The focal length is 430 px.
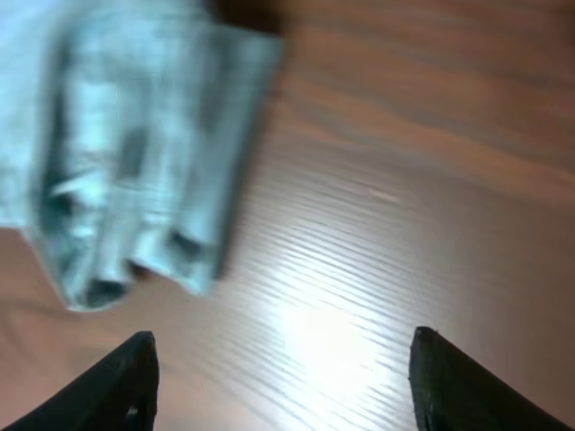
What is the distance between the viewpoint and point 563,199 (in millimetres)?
178

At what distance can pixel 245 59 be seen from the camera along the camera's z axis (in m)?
0.211

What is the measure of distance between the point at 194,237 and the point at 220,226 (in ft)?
0.055

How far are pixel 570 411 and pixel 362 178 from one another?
14.1 cm

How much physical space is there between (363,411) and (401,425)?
21 mm

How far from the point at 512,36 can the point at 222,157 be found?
14.4 centimetres

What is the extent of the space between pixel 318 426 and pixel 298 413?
13 millimetres

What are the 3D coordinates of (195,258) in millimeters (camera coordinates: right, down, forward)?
(-53, 25, 248)

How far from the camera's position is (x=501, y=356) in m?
0.201

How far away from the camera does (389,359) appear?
0.225 m

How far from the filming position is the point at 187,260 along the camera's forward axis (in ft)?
0.812

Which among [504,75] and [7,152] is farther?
[7,152]

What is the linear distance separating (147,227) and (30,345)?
0.207m

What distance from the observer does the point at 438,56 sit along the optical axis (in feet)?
0.610

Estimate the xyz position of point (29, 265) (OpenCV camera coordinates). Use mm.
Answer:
(-204, 40, 334)

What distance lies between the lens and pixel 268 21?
8.43 inches

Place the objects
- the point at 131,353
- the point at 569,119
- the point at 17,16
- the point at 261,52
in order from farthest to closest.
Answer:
the point at 17,16 → the point at 261,52 → the point at 569,119 → the point at 131,353

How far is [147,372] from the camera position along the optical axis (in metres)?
0.088

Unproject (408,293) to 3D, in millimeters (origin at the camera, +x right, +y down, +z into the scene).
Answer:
(60, 38, 213)

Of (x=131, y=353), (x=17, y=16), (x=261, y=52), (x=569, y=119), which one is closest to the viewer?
(x=131, y=353)

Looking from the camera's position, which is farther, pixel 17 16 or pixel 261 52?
pixel 17 16

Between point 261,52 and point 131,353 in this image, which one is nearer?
point 131,353

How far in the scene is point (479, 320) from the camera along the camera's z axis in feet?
0.663
